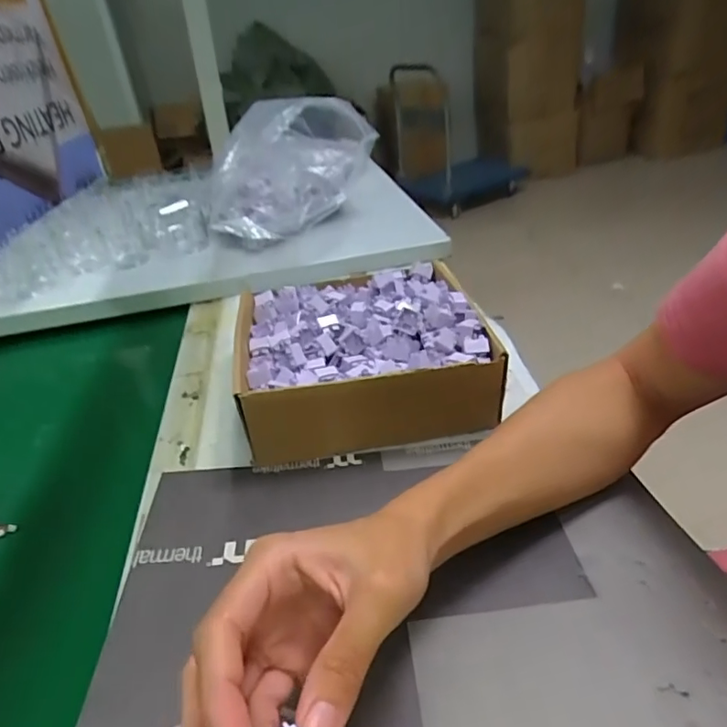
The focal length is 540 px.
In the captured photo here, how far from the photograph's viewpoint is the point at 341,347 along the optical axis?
478 mm

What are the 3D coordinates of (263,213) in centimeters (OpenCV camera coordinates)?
(-13.4, -20.1, 73.1)

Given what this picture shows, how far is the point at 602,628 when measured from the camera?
29.5cm

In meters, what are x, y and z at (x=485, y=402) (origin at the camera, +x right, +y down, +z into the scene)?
(0.094, 0.030, 0.419)

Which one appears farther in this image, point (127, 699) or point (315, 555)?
point (127, 699)

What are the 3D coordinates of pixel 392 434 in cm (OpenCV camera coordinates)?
(2.2, 5.5, 42.3)

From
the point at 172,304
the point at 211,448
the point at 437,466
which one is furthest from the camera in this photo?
the point at 172,304

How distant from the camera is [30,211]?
25.2cm

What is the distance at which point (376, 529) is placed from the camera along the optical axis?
263 millimetres

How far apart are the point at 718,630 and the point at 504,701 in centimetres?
12.3

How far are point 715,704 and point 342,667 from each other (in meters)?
0.189

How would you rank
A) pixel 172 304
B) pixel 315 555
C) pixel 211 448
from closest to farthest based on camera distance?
1. pixel 315 555
2. pixel 211 448
3. pixel 172 304

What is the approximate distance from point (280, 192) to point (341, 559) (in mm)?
595

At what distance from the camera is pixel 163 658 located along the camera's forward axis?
30.3cm

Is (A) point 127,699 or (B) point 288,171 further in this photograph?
(B) point 288,171

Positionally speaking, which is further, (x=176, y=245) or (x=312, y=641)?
(x=176, y=245)

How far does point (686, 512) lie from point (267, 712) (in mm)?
1032

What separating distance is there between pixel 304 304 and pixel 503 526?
294 mm

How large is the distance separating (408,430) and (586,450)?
12.9 cm

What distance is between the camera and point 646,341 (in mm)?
398

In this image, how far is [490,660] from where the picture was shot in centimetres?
28.6

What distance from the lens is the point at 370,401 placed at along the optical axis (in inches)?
15.75

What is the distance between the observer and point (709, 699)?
0.260 meters
